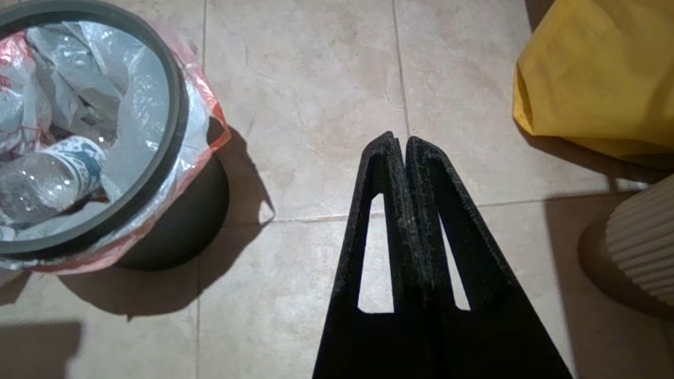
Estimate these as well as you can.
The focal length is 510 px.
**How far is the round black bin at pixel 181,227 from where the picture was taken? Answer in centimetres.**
61.7

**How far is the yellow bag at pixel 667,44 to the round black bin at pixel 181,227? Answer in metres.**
0.565

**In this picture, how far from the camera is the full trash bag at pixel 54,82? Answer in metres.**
0.553

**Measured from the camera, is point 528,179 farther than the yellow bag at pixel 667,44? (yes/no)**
Yes.

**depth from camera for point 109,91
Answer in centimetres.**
56.1

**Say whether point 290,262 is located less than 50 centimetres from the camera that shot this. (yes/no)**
No.

